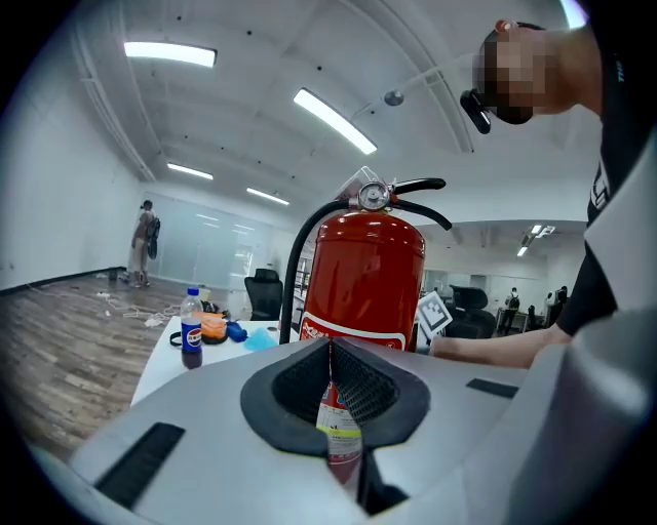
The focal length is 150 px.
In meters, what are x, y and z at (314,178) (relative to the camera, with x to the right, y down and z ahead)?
(-0.417, -2.339, 4.046)

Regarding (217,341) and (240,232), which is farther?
(240,232)

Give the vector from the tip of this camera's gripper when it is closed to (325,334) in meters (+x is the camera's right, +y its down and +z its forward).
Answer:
(-0.011, 0.012, 0.021)

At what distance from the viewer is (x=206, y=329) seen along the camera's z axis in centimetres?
45.4

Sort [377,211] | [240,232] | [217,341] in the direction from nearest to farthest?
[377,211]
[217,341]
[240,232]

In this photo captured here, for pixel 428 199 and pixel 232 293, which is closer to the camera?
pixel 428 199

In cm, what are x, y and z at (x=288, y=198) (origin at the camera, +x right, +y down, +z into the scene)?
(-142.8, -224.5, 515.4)

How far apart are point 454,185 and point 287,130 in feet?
10.547

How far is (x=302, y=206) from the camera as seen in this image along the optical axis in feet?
18.052

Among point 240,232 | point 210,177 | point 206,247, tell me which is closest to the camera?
point 210,177

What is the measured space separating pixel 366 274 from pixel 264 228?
18.148 feet

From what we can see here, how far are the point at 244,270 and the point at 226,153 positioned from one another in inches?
135.90

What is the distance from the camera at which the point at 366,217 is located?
143 millimetres

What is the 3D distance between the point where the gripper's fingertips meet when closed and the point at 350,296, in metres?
0.034

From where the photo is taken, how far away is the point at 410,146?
2.272 metres

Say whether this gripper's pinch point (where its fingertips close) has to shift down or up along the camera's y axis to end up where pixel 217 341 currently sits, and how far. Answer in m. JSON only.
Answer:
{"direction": "down", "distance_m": 0.248}

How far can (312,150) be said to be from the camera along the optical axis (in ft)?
9.766

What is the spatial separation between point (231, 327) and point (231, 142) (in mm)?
4299

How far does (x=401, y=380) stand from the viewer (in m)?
0.054

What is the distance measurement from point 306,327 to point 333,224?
0.361 feet

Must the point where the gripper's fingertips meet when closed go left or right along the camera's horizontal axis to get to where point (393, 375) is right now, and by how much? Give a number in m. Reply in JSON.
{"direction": "right", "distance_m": 0.021}

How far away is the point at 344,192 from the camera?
20.1 centimetres

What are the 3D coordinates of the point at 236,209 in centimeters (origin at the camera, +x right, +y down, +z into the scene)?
(-300.2, -169.2, 444.5)

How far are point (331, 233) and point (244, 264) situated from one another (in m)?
5.206

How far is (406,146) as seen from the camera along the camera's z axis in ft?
7.562

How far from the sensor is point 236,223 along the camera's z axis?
4.456m

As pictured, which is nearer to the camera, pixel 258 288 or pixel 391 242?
pixel 391 242
